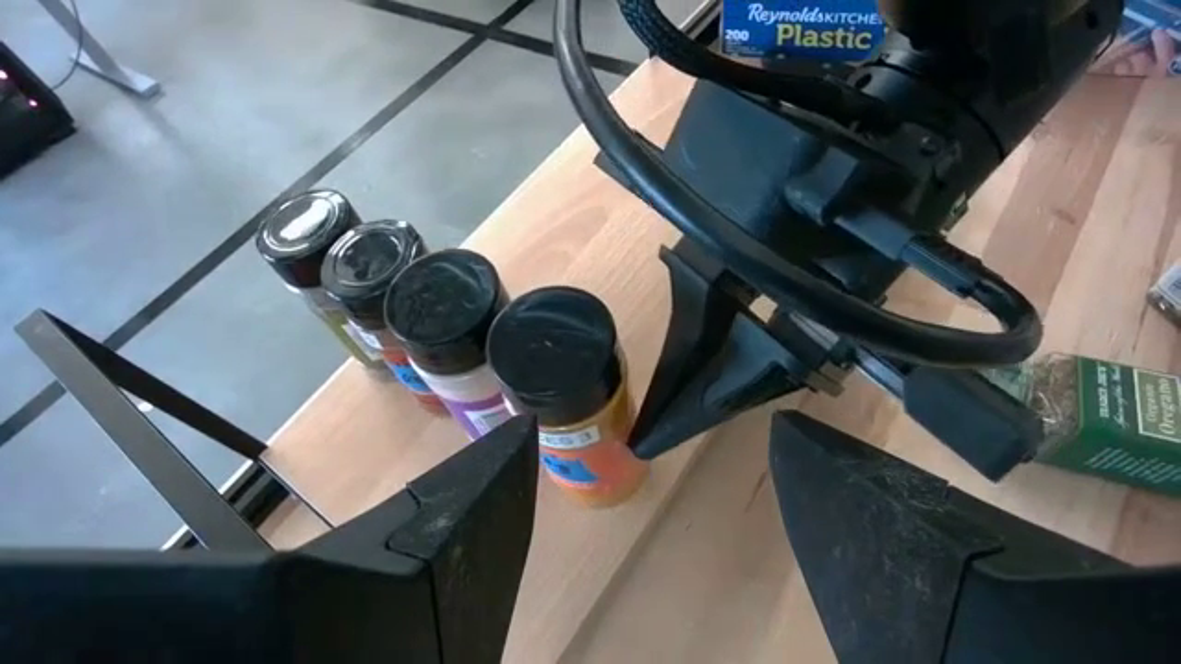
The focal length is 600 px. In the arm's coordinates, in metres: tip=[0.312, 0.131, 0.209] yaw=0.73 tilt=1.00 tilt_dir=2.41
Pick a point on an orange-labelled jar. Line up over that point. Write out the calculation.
Orange-labelled jar: pixel (556, 356)
Spot straight below the gripper: (693, 650)
Offset right in the picture: about -0.032 m
Offset up in the picture: about 0.061 m
Picture right, in the arm's axes = (cos(yaw), sin(yaw)) = (cos(0.73), sin(0.73)) = (0.745, 0.667)
Picture up, in the arm's axes = (-sin(yaw), cos(yaw)) = (-0.667, 0.745)
Move = offset right * picture right + offset up * picture up = -0.032 * (0.745, 0.667) + 0.061 * (-0.667, 0.745) = (-0.065, 0.024) m
New position = tip + move = (0.312, 0.131) + (-0.065, 0.024) = (0.247, 0.155) m
Length of the move = sqrt((-0.065)^2 + 0.024^2) = 0.069 m
Lined up already (within 0.02 m)? 0.069 >= 0.02, so no
